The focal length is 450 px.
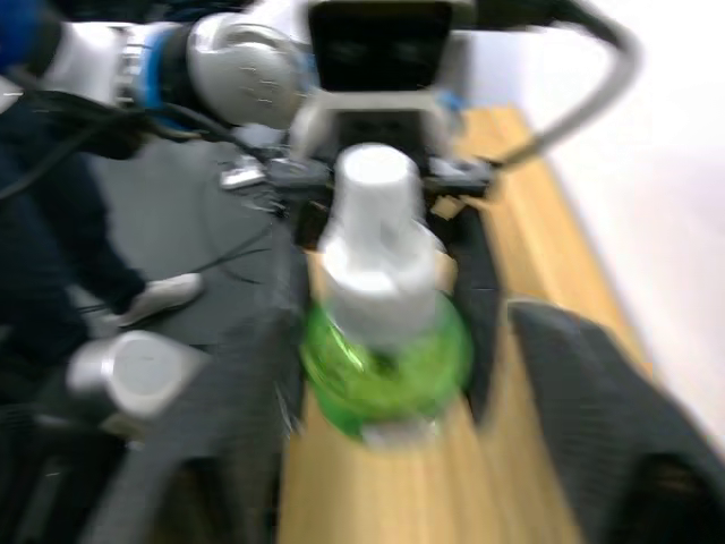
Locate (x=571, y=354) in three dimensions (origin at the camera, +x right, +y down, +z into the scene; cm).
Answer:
(3.6, 1.5, 7.7)

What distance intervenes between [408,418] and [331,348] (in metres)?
0.025

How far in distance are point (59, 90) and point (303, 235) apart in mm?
204

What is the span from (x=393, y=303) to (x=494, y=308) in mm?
50

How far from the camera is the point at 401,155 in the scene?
0.283ft

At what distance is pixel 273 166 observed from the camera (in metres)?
0.151

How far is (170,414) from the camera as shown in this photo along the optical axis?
68 mm

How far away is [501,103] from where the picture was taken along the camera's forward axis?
0.635m

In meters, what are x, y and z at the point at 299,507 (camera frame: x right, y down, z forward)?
(-0.045, 0.167, 0.310)

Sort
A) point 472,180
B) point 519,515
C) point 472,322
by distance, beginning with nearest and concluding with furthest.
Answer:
point 472,322
point 472,180
point 519,515

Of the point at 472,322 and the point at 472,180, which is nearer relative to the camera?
the point at 472,322

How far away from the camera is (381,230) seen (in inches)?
3.34

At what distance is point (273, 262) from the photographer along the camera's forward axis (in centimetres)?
13.1

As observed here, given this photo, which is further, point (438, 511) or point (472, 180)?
point (438, 511)

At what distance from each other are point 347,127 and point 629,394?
11.5 cm

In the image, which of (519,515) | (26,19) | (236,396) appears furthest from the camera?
(519,515)

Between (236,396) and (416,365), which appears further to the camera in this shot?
(416,365)

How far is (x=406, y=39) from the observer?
0.408 feet

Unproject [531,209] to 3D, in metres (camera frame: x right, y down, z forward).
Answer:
(0.181, -0.066, 0.475)

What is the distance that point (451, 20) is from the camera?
12.1cm

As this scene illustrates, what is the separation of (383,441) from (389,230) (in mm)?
58

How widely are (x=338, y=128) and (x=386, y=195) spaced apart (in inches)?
2.99

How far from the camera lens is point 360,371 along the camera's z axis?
0.103 meters
